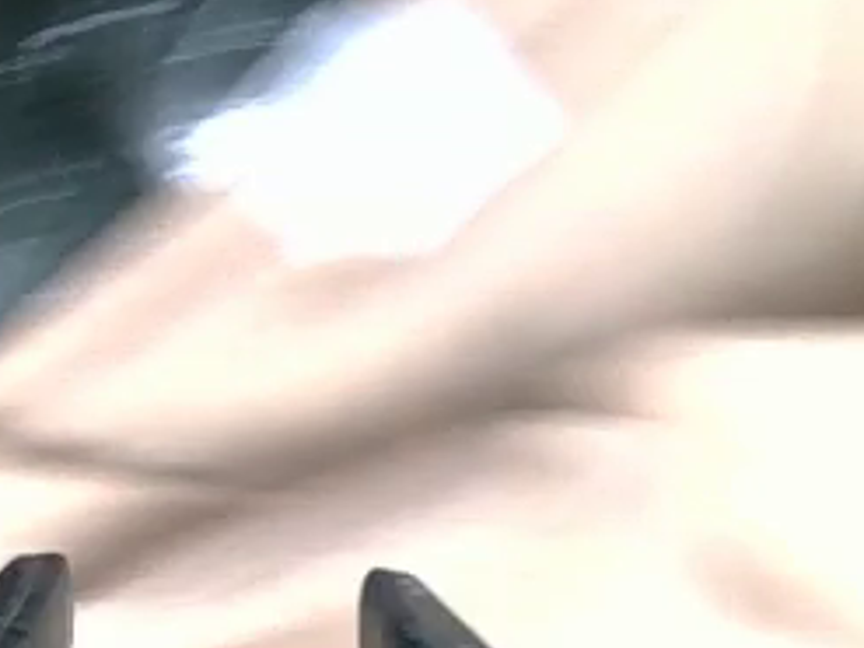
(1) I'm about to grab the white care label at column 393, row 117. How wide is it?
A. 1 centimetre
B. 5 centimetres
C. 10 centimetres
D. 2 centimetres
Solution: B
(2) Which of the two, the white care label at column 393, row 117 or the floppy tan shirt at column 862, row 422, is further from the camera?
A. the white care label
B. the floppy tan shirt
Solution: B
